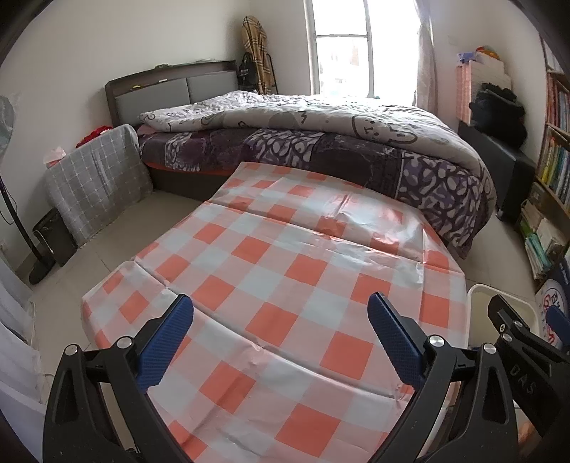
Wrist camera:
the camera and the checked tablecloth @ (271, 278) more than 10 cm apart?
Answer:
Yes
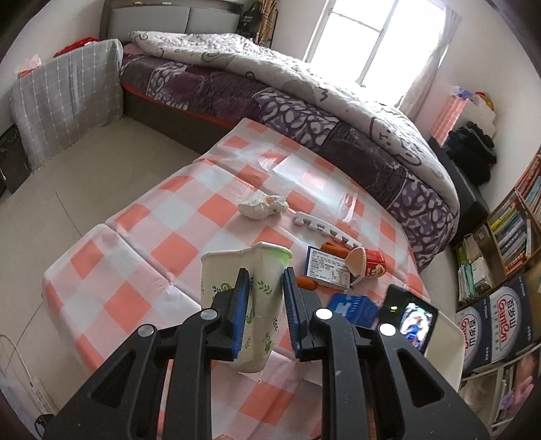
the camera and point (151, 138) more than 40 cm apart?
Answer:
Yes
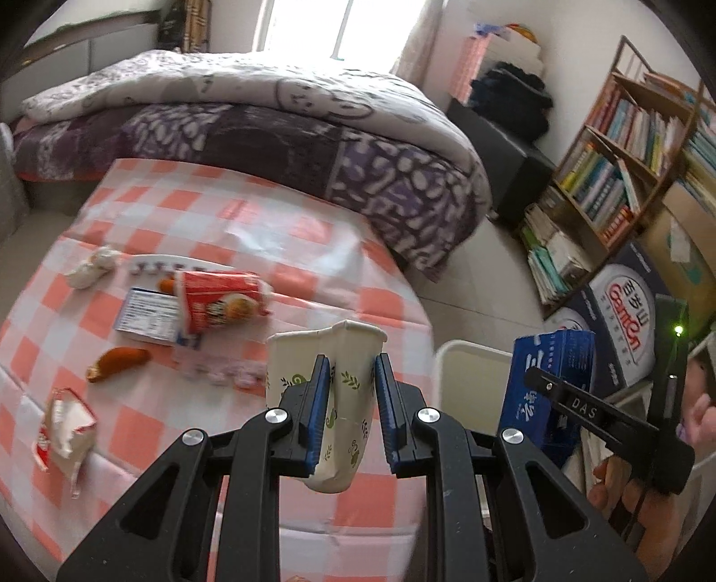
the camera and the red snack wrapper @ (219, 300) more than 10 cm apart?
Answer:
Yes
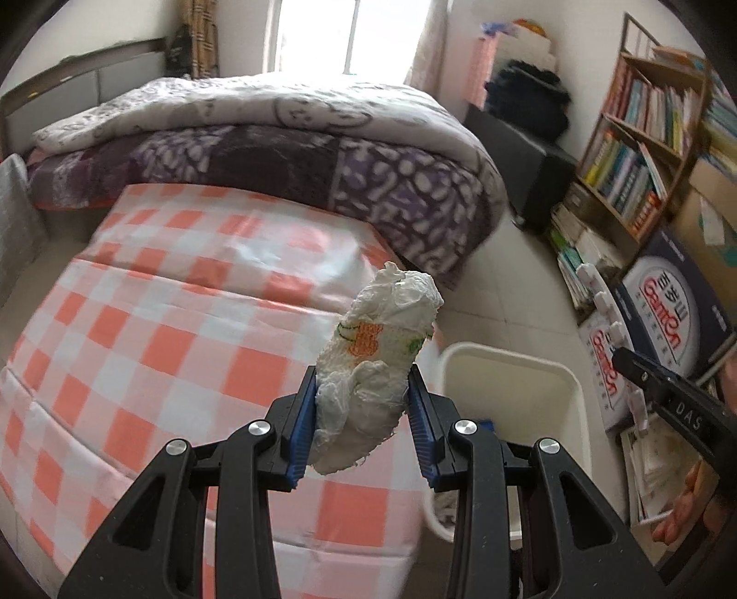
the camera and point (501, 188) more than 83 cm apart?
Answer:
No
